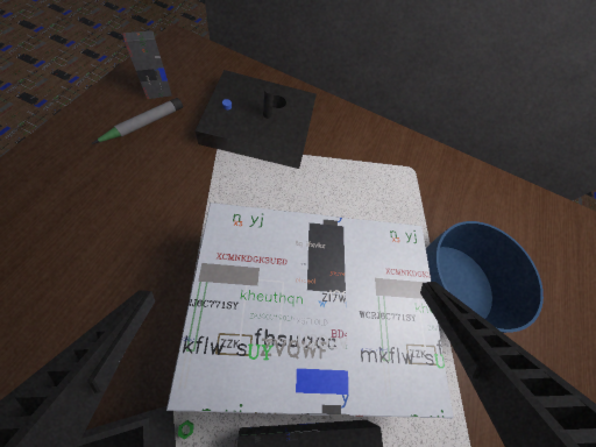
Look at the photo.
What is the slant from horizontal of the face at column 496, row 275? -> 80 deg
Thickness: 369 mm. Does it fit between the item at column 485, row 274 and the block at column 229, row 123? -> no
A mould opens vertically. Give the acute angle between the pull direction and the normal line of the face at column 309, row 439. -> 0 deg
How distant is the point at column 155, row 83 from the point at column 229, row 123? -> 138 mm
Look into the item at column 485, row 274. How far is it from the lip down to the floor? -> 64 mm
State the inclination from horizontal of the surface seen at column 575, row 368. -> 0 deg
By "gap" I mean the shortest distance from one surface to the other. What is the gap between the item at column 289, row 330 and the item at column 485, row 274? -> 26 mm
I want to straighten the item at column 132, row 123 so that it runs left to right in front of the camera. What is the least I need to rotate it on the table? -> 44 deg
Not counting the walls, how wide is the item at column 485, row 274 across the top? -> 126 mm
